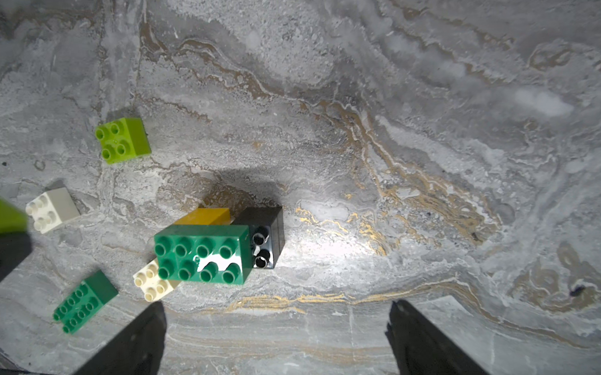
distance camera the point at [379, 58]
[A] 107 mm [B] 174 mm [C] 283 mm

B

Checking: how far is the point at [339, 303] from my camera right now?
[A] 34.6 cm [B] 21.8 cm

B

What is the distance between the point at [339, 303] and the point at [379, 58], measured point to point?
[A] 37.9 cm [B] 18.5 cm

B

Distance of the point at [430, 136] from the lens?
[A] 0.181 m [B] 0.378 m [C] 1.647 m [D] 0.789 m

A

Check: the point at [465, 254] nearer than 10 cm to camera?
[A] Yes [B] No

B

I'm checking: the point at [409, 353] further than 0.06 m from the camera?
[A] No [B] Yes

B

